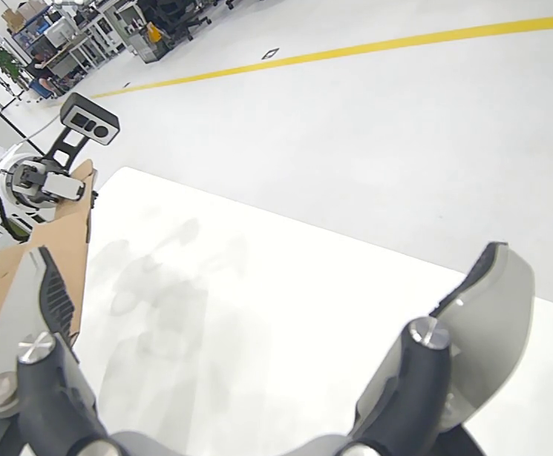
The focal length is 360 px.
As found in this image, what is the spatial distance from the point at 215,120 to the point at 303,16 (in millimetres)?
1297

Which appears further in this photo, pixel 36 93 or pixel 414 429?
pixel 36 93

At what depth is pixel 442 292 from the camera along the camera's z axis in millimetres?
317

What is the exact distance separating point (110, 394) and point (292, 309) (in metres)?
0.262

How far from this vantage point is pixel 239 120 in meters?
2.199

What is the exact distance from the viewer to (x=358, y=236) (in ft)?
3.929

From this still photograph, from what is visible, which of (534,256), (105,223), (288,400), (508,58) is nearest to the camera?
(288,400)

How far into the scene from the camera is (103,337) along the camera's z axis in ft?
1.639

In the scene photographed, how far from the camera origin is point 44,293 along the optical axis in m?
0.091

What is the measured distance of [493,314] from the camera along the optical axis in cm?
7.7

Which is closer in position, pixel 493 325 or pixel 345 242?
pixel 493 325

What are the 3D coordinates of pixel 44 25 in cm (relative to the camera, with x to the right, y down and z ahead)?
(-315.2, -277.1, 440.1)

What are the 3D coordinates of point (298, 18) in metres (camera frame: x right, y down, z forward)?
(0.181, -1.768, 2.902)

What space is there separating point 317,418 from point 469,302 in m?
0.266

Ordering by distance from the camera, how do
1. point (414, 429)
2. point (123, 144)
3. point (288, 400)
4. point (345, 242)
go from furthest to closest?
1. point (123, 144)
2. point (345, 242)
3. point (288, 400)
4. point (414, 429)

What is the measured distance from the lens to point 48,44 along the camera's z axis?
447.3cm

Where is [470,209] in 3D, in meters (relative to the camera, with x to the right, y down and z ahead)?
(0.571, -0.059, 1.065)

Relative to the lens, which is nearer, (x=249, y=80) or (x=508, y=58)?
(x=508, y=58)

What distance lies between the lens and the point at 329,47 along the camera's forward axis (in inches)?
89.43

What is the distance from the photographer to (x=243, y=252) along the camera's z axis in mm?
471

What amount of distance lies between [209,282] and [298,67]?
7.015 feet

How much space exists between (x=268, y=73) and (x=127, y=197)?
2.006 meters

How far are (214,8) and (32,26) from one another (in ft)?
8.365
